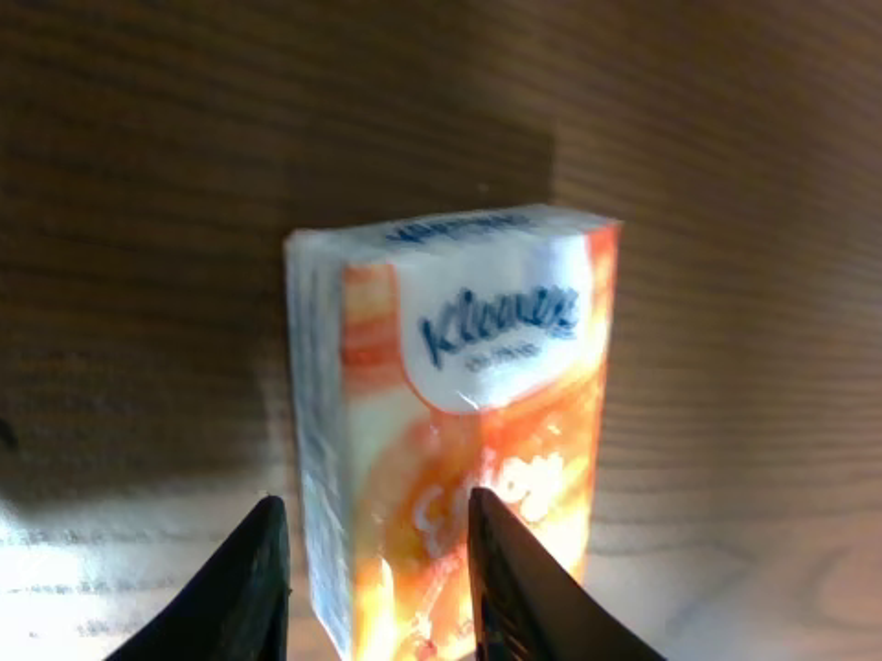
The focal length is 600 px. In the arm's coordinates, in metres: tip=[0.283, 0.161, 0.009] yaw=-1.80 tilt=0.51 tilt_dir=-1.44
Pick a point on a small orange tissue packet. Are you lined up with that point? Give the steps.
Small orange tissue packet: pixel (451, 305)
Where the gripper would land: (364, 546)
Offset right in the image ≈ 0.012 m
Offset up in the image ≈ 0.039 m
Image right, in the arm's axes = (cos(yaw), sin(yaw)) = (cos(-1.80), sin(-1.80)) = (-0.227, -0.974)
Image up, in the arm's axes = (-sin(yaw), cos(yaw)) = (0.974, -0.227)
Move = offset right * image right + offset up * image up = 0.012 * (-0.227, -0.974) + 0.039 * (0.974, -0.227) = (0.035, -0.021) m
New position = tip + move = (0.283, 0.161) + (0.035, -0.021) = (0.318, 0.140) m
Length of the move = sqrt(0.035^2 + (-0.021)^2) = 0.041 m
Lined up (within 0.02 m)? 0.041 >= 0.02, so no
